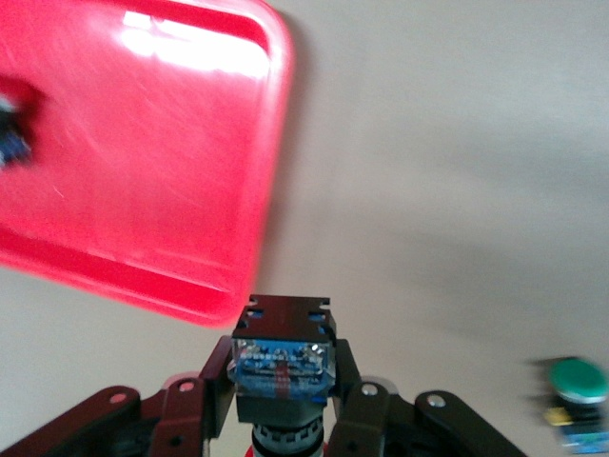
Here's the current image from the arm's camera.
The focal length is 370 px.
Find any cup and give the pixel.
I don't see any cup in this image.
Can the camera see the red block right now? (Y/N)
N
